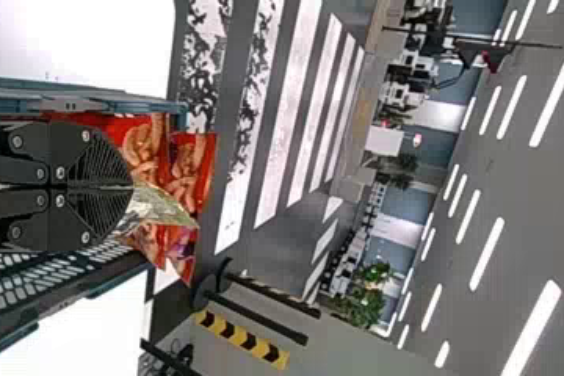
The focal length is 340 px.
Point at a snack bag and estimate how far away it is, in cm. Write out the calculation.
Position in the image: (193, 148)
Edge pixels: (186, 209), (194, 135)
Span in pixels = sqrt((194 - 186)^2 + (209 - 135)^2) = 74 px
Real span: about 7.9 cm
Depth = focal length * real span / span in pixels = 340 * 7.9 / 74 = 36.3 cm
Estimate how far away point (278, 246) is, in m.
4.388
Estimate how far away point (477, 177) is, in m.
7.709
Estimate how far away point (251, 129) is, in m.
2.672
